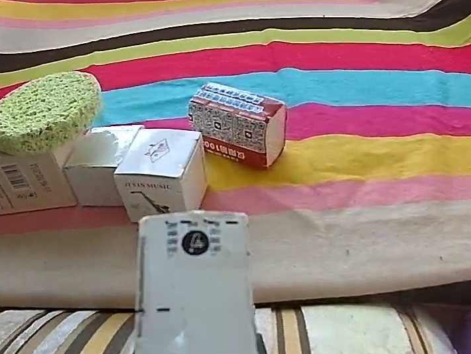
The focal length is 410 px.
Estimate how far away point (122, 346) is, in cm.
17.2
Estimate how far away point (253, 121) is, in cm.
23.0
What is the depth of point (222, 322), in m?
0.077
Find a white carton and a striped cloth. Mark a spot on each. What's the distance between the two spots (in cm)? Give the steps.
White carton: pixel (194, 303), depth ≈ 7.9 cm
Striped cloth: pixel (395, 195), depth ≈ 23.0 cm
Difference across the image ≈ 12.5 cm
Depth difference = 23.0 - 7.9 = 15.1 cm
Total distance = √(difference across the image² + depth difference²) = √(12.5² + 15.1²) = 19.6 cm
